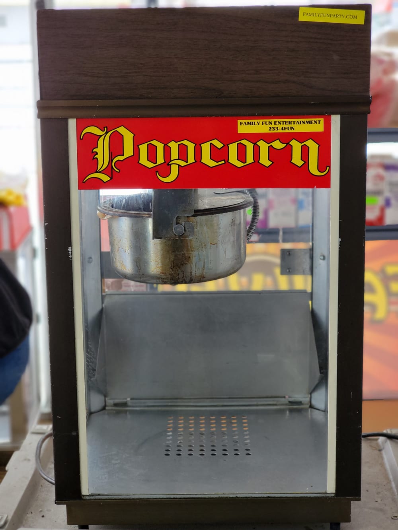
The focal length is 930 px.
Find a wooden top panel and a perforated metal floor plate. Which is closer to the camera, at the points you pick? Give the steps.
Wooden top panel: pixel (199, 54), depth ~ 124.2 cm
Perforated metal floor plate: pixel (208, 451), depth ~ 147.1 cm
Comparison: 124.2 < 147.1
Answer: wooden top panel
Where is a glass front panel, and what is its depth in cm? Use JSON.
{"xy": [206, 340], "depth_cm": 160.9}
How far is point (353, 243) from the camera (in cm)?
128.2
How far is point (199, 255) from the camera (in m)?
1.381
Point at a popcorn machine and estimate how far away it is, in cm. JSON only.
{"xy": [194, 224], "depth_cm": 136.1}
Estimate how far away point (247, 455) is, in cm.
145.4
